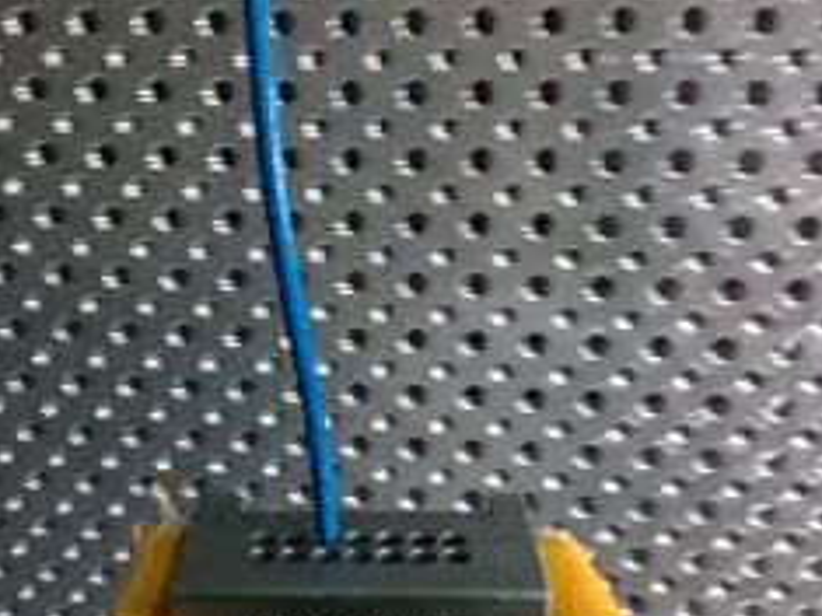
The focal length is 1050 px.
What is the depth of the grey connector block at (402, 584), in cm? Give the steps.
Real size ≈ 4.1 cm
Opposite edges: (173, 584), (543, 584)
Size in the image = 543 − 173 = 370 px
Distance from the camera = focal length × real size ÷ size in the image = 1050 × 4.1 ÷ 370 = 11.6 cm
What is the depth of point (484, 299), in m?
0.346
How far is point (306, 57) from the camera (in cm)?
32.2
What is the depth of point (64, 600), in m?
0.415
